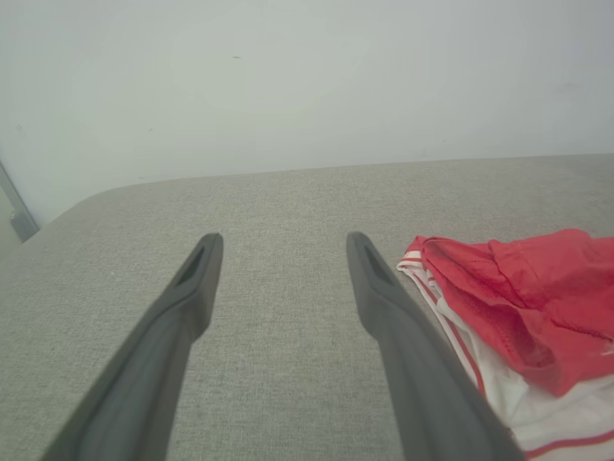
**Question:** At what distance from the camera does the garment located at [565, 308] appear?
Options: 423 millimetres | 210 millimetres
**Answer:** 210 millimetres

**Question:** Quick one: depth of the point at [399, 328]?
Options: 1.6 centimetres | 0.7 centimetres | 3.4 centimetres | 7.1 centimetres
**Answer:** 7.1 centimetres

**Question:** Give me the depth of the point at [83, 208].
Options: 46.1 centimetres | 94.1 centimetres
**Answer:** 46.1 centimetres

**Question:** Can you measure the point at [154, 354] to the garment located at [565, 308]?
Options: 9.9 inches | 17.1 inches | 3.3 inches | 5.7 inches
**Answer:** 9.9 inches

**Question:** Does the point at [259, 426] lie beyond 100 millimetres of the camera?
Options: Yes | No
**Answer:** Yes

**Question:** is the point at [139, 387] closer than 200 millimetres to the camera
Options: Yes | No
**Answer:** Yes

